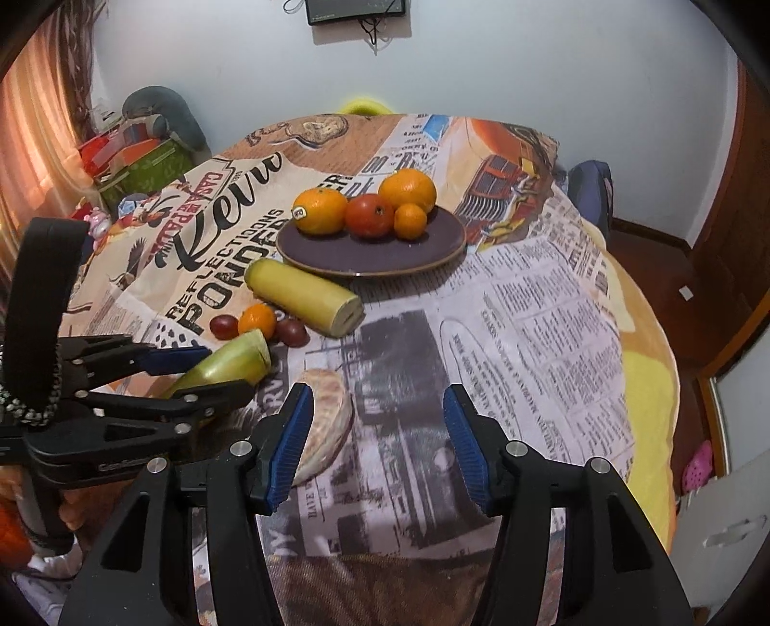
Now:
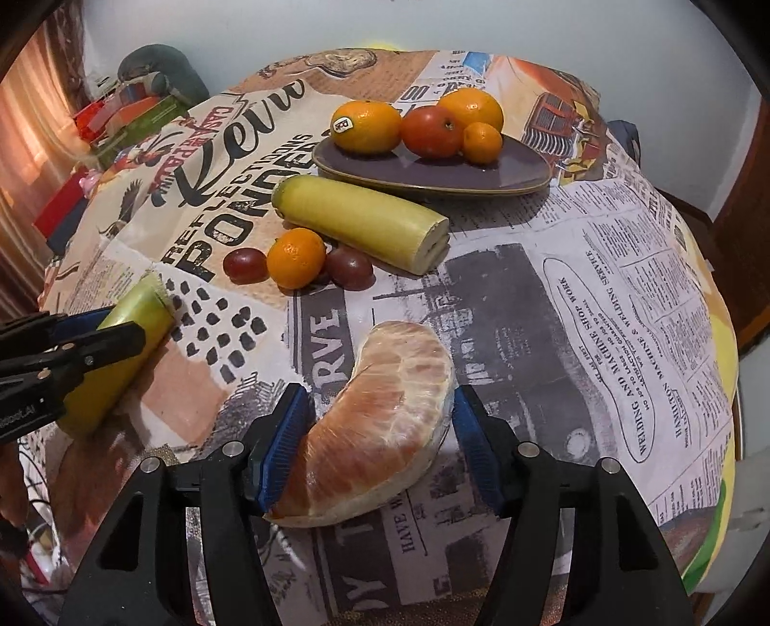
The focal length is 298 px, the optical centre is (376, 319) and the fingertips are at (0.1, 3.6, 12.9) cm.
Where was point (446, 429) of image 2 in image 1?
[341, 440]
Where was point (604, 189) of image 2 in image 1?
[522, 249]
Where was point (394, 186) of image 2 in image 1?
[325, 273]
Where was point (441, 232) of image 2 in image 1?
[353, 306]
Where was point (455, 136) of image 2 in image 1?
[385, 220]
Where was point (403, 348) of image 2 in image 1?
[317, 385]
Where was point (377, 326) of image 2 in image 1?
[305, 371]
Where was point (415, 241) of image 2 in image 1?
[331, 316]
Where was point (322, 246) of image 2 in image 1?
[274, 317]
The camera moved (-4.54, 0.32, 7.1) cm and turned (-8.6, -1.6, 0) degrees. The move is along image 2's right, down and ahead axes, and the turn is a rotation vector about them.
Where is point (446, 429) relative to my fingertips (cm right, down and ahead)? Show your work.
Match in image 1: (341, 440)
Lens distortion: too large to triangulate
Depth by eye ≈ 11.3 cm
Right of the camera ≈ 2.9 cm
Down from the camera ≈ 4.5 cm
From the fingertips = (right, down, depth) - fingertips = (2.9, 4.5, 11.3) - (0.1, 3.6, 12.9) = (2.8, 0.9, -1.6) cm
Between the fingers? maybe
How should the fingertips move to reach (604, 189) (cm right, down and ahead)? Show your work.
Match in image 1: (522, 249)
Lens distortion: too large to triangulate
Depth by eye ≈ 19.2 cm
Right of the camera ≈ 20.7 cm
Down from the camera ≈ -11.8 cm
From the fingertips = (right, down, depth) - fingertips = (20.7, -11.8, 19.2) - (0.1, 3.6, 12.9) = (20.6, -15.4, 6.3) cm
Between the fingers? no
